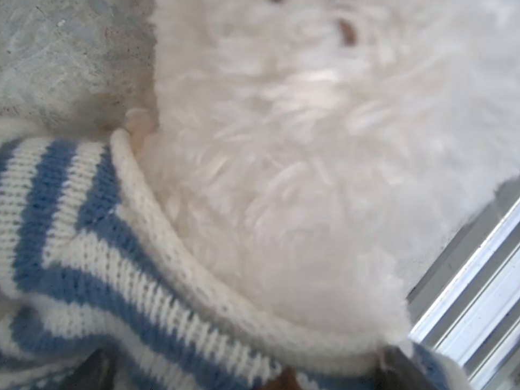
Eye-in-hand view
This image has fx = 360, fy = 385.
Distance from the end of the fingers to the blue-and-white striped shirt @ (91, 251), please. 4.7 centimeters
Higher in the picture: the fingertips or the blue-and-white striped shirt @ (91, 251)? the blue-and-white striped shirt @ (91, 251)
